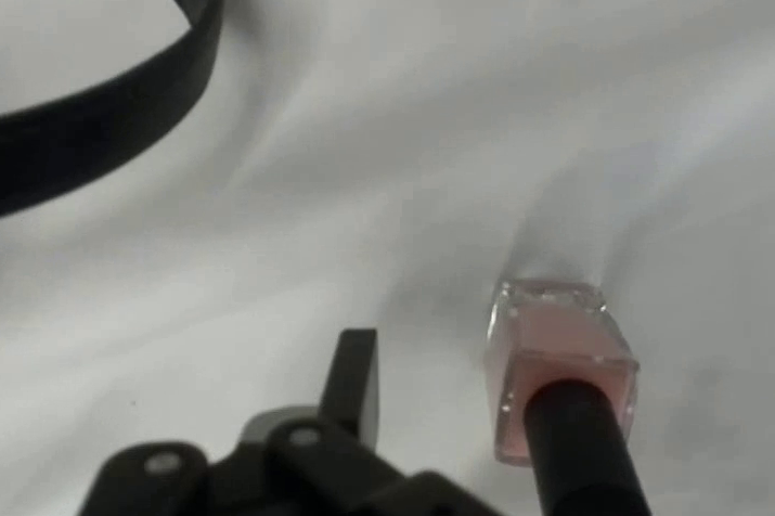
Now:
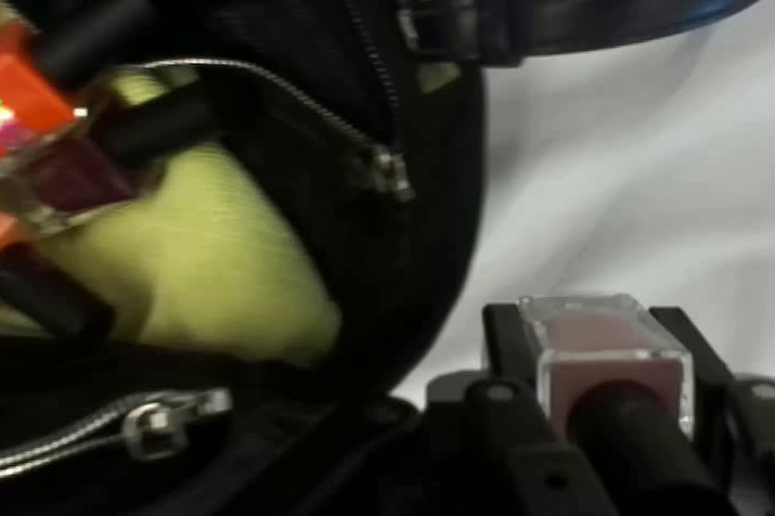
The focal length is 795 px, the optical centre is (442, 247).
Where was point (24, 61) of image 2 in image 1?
out of view
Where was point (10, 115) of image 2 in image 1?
out of view
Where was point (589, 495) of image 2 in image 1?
on the gripper
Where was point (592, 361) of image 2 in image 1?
moved
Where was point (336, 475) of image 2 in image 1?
on the gripper
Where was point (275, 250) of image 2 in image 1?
out of view
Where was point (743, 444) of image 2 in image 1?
on the gripper
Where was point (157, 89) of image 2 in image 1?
out of view
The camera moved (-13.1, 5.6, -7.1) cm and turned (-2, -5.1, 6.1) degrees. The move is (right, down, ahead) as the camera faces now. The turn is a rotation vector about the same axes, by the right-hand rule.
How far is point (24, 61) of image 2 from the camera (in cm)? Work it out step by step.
Match in image 1: out of view, so can't triangulate
Depth by eye ≈ 21.6 cm
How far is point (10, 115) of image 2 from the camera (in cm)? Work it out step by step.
Match in image 1: out of view, so can't triangulate
Depth by eye ≈ 21.8 cm
